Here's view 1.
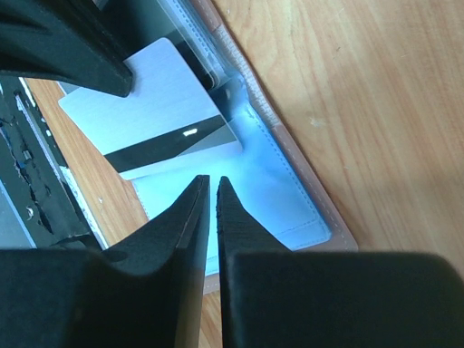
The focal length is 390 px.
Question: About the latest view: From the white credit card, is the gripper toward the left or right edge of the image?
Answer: right

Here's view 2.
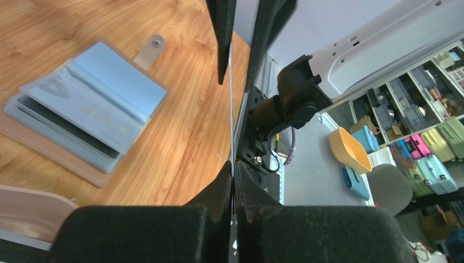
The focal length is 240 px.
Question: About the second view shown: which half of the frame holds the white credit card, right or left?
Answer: left

